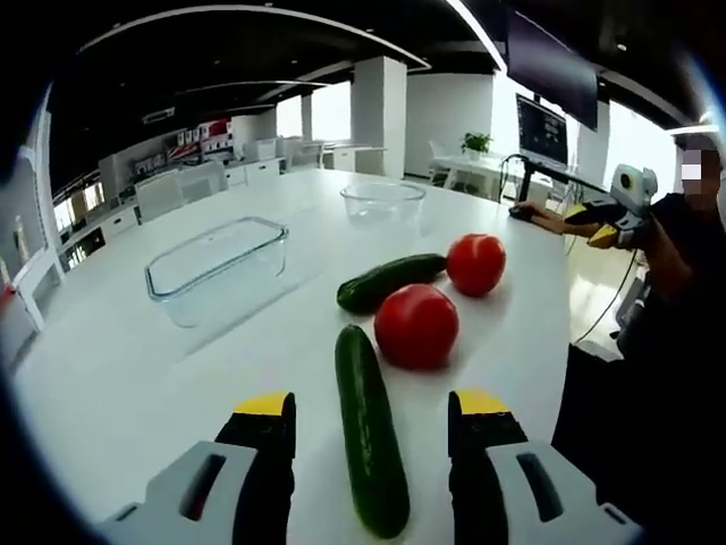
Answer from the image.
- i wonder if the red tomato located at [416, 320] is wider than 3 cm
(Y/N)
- Y
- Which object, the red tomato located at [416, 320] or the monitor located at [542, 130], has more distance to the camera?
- the monitor
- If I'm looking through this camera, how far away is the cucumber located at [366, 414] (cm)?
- 12.9 cm
